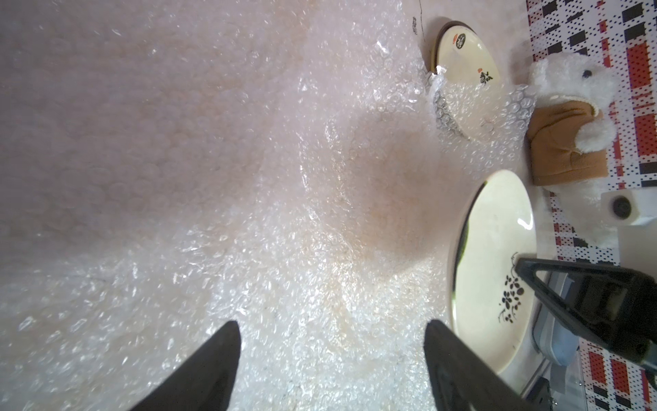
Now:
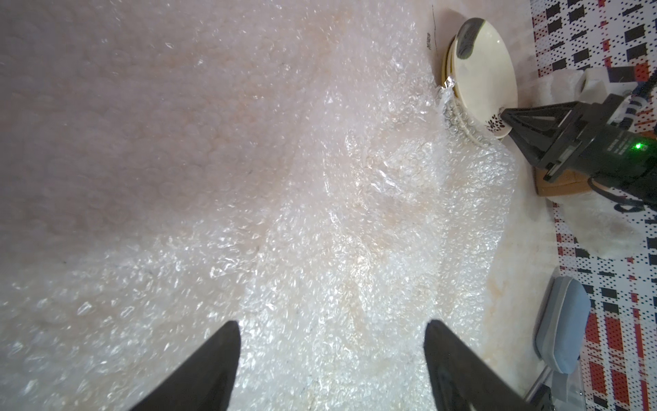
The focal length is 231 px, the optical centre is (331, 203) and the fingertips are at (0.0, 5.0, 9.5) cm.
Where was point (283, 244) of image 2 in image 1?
[255, 244]
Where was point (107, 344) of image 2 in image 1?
[56, 360]
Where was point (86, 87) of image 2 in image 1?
[19, 80]
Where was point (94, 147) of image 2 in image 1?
[30, 146]
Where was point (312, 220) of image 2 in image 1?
[287, 218]
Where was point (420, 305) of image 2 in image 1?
[409, 303]
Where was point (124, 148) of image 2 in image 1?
[66, 146]
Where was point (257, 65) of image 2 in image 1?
[221, 53]
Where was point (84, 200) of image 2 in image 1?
[19, 205]
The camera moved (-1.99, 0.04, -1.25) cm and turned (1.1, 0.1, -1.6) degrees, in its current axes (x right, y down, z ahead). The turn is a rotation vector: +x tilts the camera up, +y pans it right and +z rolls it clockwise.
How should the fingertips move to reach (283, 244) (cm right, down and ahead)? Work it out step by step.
Match in image 1: (255, 244)
Lens distortion: small
Without the rotation = (255, 244) rotated by (-1.1, -0.1, 1.6) degrees = (253, 246)
Parallax in x = 253 - 283 = -30 px
Pixels from centre = 253 - 331 = -78 px
Depth = (focal length * move right - pixels from centre * move ahead) / parallax = (231 * (-1.99) - (-78) * (-1.25)) / (-30) = (-459.69 - 97.5) / (-30) = -557.19 / (-30) = 18.6 cm
Right of the camera ≈ -3.8 cm
Down from the camera ≈ 3.1 cm
From the fingertips = (right, down, depth) - fingertips = (-3.8, 3.1, 18.6) - (0.0, 5.0, 9.5) = (-3.8, -1.9, 9.1) cm
Between the fingers? no
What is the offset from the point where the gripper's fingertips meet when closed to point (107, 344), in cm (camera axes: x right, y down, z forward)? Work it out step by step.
Match in image 1: (56, 360)
Lens distortion: small
Without the rotation = (56, 360) rotated by (-1.1, -0.1, 1.6) degrees = (47, 359)
Parallax in x = 47 - 107 = -60 px
Pixels from centre = 47 - 331 = -284 px
Depth = (focal length * move right - pixels from centre * move ahead) / parallax = (231 * (-1.99) - (-284) * (-1.25)) / (-60) = (-459.69 - 355) / (-60) = -814.69 / (-60) = 13.6 cm
Right of the camera ≈ -13.3 cm
Down from the camera ≈ 7.8 cm
From the fingertips = (right, down, depth) - fingertips = (-13.3, 7.8, 13.6) - (0.0, 5.0, 9.5) = (-13.3, 2.8, 4.1) cm
Between the fingers? no
